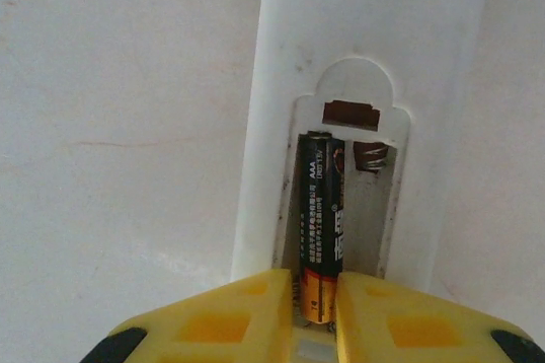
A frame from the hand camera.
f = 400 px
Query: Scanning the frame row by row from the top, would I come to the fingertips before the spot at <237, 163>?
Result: no
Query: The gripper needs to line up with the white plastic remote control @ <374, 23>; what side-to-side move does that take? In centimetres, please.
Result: right by 1.2 centimetres
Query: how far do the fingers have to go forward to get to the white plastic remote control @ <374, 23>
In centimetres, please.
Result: 1.7 centimetres
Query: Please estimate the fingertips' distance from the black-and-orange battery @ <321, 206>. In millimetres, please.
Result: 22 millimetres
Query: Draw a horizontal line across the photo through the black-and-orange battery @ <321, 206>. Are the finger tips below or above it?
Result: below
